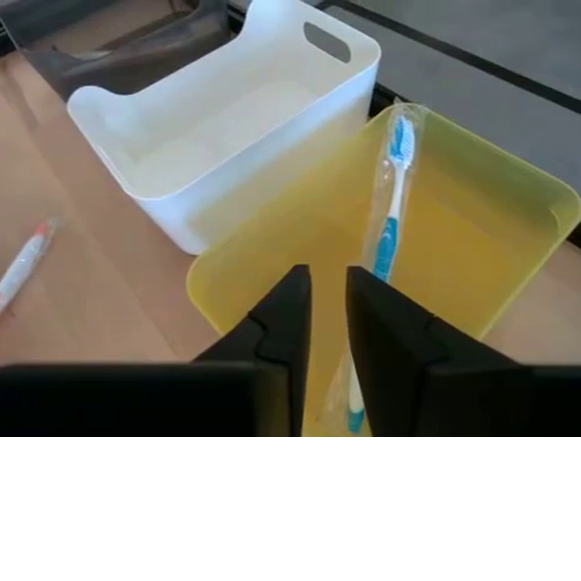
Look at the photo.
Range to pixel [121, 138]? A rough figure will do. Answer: Approximately 315 mm.
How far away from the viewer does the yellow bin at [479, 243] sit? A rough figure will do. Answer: Approximately 265 mm.
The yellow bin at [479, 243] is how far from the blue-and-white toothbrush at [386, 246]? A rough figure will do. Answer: Approximately 80 mm.
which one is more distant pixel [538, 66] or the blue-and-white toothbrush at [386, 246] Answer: Pixel [538, 66].
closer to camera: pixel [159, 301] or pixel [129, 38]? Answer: Pixel [159, 301].
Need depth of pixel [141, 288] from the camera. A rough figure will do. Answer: Approximately 277 mm.
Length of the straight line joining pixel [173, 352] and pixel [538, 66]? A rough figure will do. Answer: Approximately 1856 mm.
